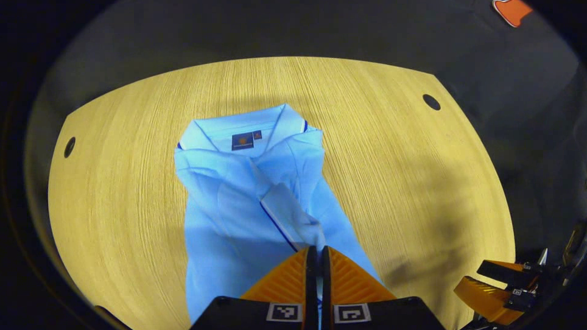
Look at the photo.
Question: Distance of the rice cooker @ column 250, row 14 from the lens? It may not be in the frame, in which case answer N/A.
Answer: N/A

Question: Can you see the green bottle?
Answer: No.

Question: Could you work out the distance between the point at column 290, row 101 and the point at column 262, row 286?
Answer: 28.6 centimeters.

Question: Tell me the distance between the camera and the sleeve @ column 293, row 212. It may not be in the frame, in which case answer N/A.
Answer: 17.2 centimeters.

